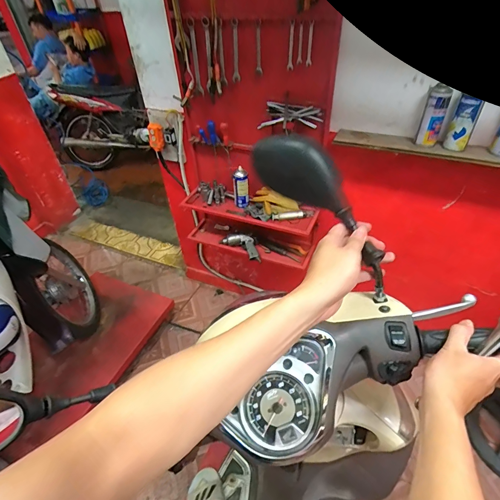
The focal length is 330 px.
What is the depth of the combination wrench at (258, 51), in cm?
105.8
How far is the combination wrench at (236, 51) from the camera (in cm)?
109.7
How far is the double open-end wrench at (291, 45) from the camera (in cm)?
102.6
